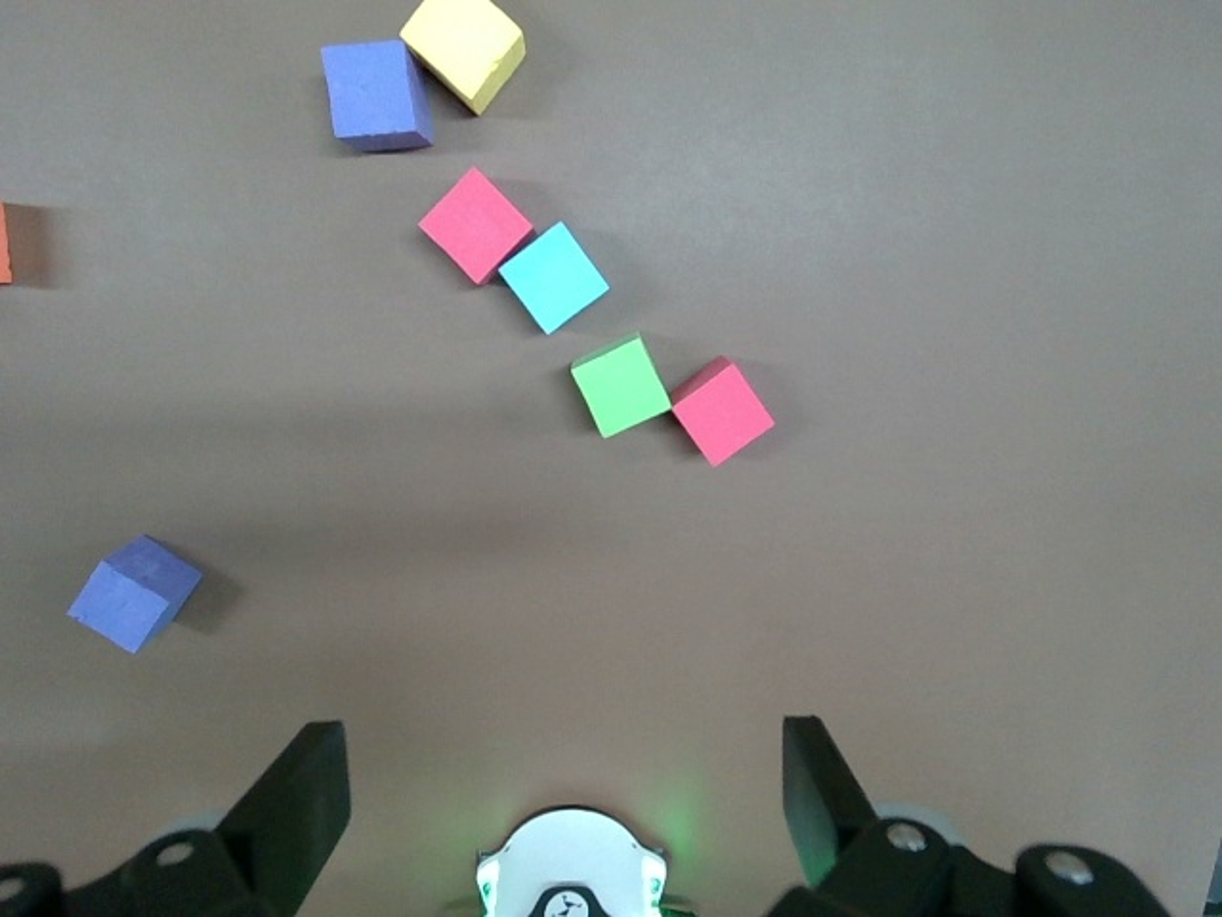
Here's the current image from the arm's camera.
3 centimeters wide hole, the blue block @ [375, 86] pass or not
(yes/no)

no

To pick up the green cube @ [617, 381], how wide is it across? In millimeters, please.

~59 millimeters

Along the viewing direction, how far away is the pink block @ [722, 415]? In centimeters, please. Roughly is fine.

~58 centimeters

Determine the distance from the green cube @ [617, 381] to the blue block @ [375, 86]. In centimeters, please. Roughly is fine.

~27 centimeters

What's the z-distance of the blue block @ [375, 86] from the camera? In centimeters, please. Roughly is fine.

~51 centimeters

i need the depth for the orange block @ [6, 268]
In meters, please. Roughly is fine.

~0.58 meters

